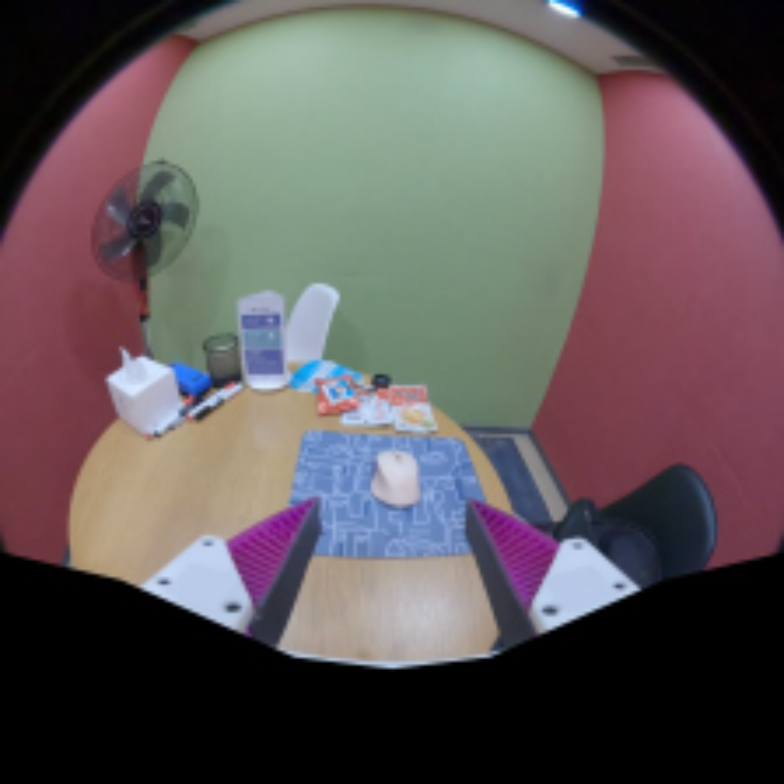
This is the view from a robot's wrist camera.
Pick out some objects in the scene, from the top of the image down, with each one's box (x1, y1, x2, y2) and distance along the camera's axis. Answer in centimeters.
white chair: [287, 284, 340, 364]; 107.6 cm
white display stand: [238, 290, 290, 392]; 56.9 cm
dark glass cup: [203, 332, 242, 388]; 59.2 cm
white tissue box: [105, 357, 182, 434]; 42.2 cm
blue plastic packet: [290, 360, 364, 392]; 74.1 cm
blue box: [172, 364, 214, 396]; 55.9 cm
red snack packet: [315, 374, 360, 416]; 61.2 cm
marker pen: [189, 382, 242, 420]; 58.0 cm
blue patterned mouse pad: [290, 430, 483, 556]; 47.8 cm
white computer mouse: [371, 452, 420, 508]; 43.1 cm
white display stand: [140, 536, 252, 634]; 6.8 cm
white display stand: [528, 539, 640, 634]; 7.0 cm

